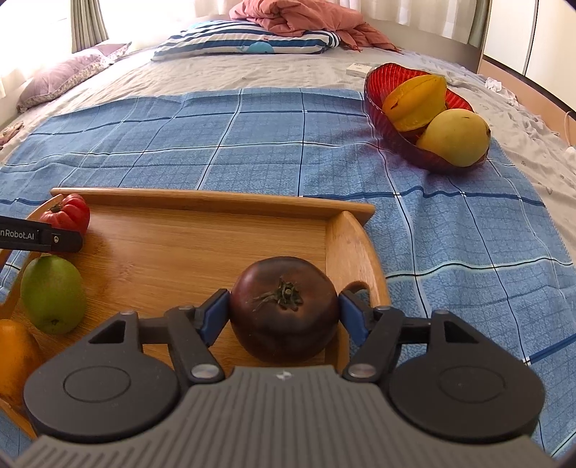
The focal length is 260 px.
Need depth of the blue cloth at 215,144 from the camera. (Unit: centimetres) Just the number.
33.2
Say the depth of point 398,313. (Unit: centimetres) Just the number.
8.8
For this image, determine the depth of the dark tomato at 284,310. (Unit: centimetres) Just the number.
12.5
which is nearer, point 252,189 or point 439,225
point 439,225
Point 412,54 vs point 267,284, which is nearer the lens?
point 267,284
